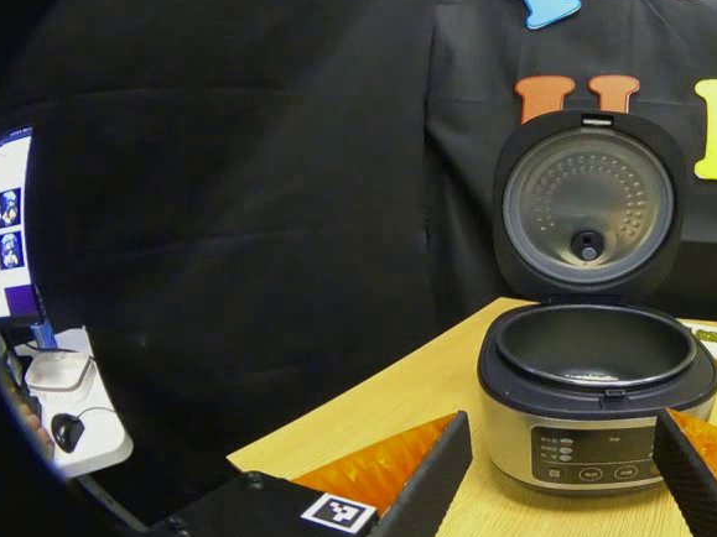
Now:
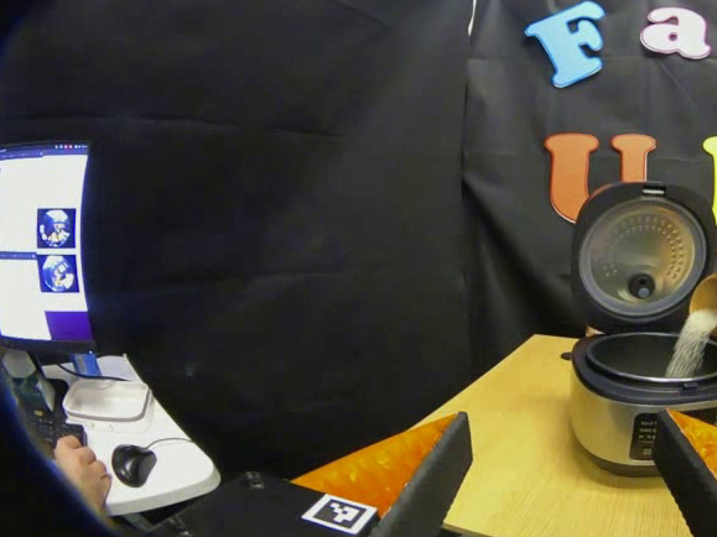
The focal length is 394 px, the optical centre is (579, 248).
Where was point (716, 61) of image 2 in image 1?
[710, 0]
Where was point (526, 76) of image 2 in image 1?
[499, 19]
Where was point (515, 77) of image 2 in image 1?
[487, 21]
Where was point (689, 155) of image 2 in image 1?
[678, 99]
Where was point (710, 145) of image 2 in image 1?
[702, 88]
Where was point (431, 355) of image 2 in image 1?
[392, 320]
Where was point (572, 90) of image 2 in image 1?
[547, 32]
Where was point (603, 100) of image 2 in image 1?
[582, 41]
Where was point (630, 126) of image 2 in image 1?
[611, 68]
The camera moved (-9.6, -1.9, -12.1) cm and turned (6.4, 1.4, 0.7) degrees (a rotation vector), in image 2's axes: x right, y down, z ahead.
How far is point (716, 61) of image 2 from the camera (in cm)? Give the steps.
Match in image 1: (710, 0)
Lens distortion: too large to triangulate
Estimated depth: about 105.3 cm
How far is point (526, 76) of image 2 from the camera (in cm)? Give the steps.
Match in image 1: (499, 19)
Lens distortion: too large to triangulate
Estimated depth: about 114.5 cm
